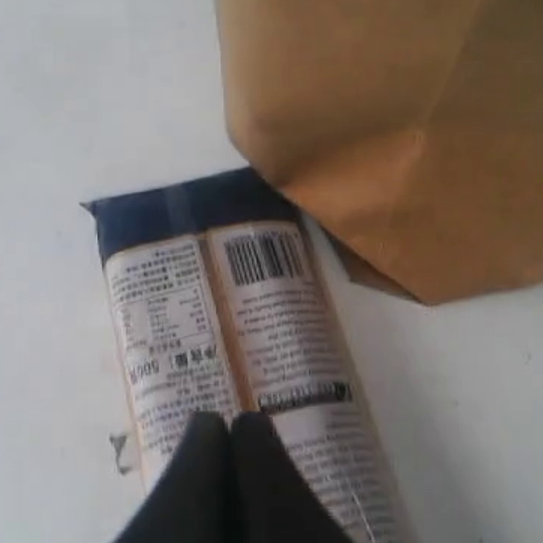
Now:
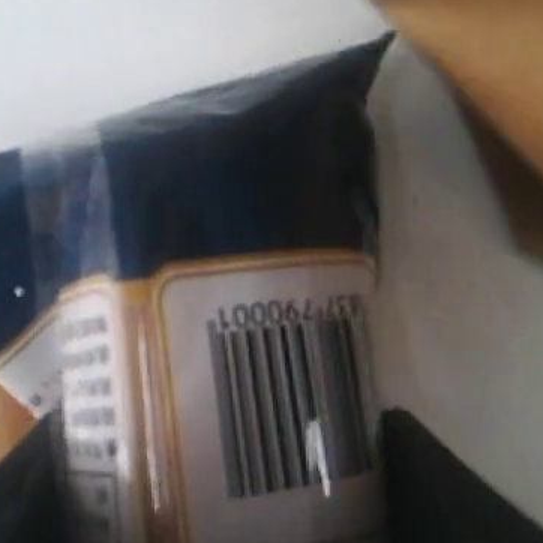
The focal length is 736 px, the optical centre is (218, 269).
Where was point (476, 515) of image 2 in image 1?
on the gripper
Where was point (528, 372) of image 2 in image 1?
[354, 337]
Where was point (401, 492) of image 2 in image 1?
on the gripper
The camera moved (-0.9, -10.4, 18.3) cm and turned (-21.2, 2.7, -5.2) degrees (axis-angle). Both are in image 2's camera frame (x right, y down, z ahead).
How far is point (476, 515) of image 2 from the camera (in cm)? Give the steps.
In image 1: it moves with the camera, so can't triangulate
Depth: about 8.4 cm
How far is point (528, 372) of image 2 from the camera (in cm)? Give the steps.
In image 1: (354, 337)
Lens distortion: small
Corrected for the turn = (354, 337) rotated by (21.2, -2.7, 5.2) degrees = (328, 71)
Disparity in y = 71 - 372 = -301 px
Pixels from centre = 71 - 269 = -198 px
Depth = (focal length * move down - pixels from centre * move ahead) / disparity = (736 * (-10.4) - (-198) * 18.3) / (-301) = (-7654.4 - (-3623.4)) / (-301) = -4031 / (-301) = 13.4 cm
